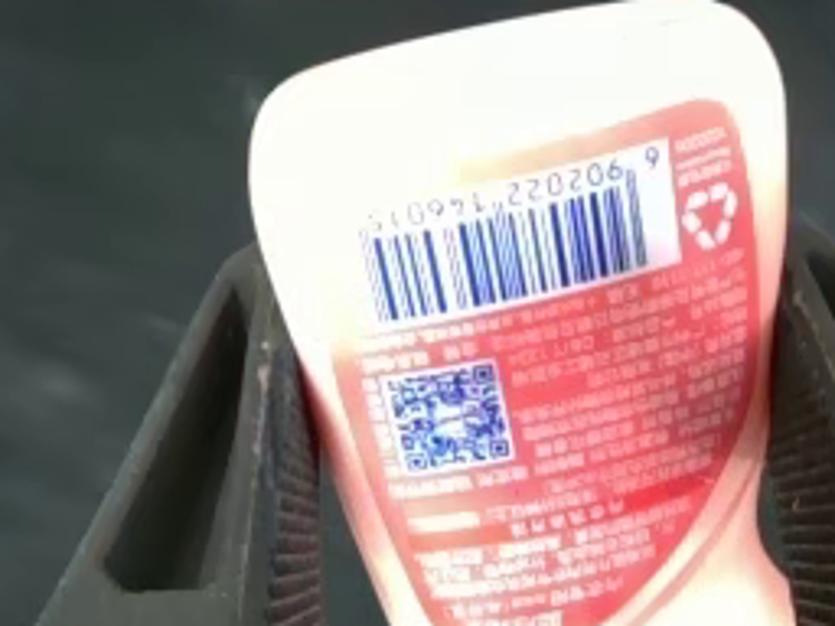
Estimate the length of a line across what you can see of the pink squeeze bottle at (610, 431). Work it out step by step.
Real size ≈ 4.6 cm
Opposite edges: (325, 441), (769, 426)
Size in pixels = √((769 − 325)² + (441 − 426)²) = 444 px
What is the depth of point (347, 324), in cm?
9.9
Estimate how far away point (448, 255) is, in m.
0.096
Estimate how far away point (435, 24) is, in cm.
20.3
